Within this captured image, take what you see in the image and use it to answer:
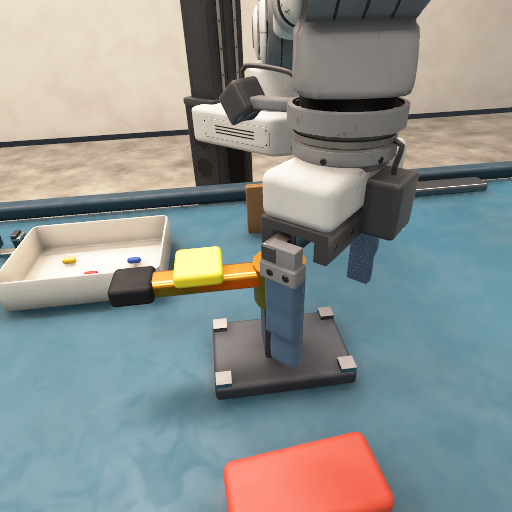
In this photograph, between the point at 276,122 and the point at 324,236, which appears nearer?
the point at 324,236

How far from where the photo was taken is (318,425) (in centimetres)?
35.5

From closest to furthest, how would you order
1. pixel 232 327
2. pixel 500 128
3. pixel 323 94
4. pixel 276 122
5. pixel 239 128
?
pixel 323 94, pixel 232 327, pixel 276 122, pixel 239 128, pixel 500 128

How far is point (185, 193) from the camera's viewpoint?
75.6 centimetres

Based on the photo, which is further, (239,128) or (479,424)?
(239,128)

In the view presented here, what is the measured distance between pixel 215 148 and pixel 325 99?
0.889 metres

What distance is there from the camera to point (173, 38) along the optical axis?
13.187 feet

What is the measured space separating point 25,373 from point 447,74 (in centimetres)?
547.4

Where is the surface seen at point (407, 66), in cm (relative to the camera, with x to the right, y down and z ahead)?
(7.6, -9.5, 18.5)

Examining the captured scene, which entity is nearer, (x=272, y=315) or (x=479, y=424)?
(x=272, y=315)

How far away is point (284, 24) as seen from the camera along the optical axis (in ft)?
1.311

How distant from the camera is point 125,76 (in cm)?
415.9

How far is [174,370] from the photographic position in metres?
0.416

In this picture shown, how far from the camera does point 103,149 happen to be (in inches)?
156.64

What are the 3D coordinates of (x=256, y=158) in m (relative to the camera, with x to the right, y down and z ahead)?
(0.005, -0.938, 3.565)

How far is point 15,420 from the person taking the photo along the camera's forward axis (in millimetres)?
371

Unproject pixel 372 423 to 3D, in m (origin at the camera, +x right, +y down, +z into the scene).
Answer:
(0.112, 0.161, 0.355)

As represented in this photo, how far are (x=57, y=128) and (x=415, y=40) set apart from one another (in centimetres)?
502.5

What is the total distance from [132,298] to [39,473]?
0.173 metres

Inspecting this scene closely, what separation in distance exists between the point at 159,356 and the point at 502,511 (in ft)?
1.142

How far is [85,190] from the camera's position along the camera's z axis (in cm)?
305.0

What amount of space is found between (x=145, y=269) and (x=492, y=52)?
569.3 centimetres

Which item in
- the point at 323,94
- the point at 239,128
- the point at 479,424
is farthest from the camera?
the point at 239,128
